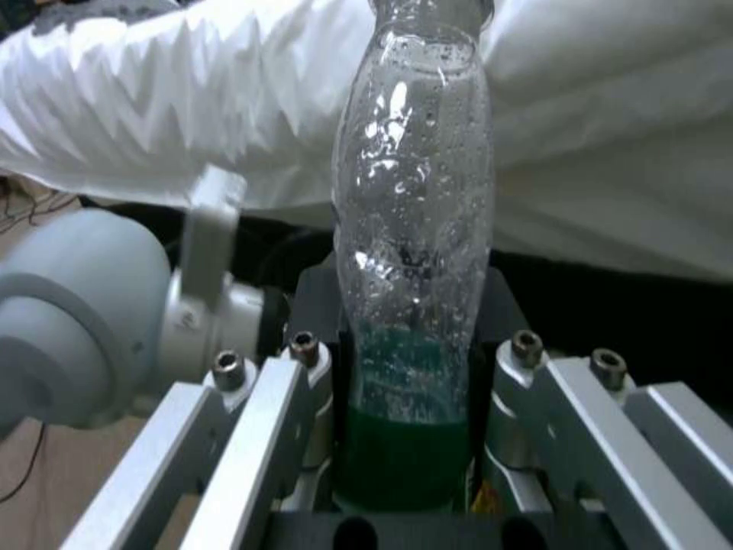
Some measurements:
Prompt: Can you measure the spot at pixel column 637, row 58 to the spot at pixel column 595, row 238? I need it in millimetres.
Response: About 118 mm.

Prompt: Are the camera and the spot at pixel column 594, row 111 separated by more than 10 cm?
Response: Yes

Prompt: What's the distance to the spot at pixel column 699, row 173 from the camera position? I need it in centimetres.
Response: Depth: 27 cm.

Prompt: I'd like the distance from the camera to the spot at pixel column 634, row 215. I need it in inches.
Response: Close to 12 in.

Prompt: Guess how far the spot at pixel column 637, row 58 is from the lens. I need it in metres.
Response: Maybe 0.24 m.

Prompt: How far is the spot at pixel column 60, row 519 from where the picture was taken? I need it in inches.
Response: 27 in, roughly.

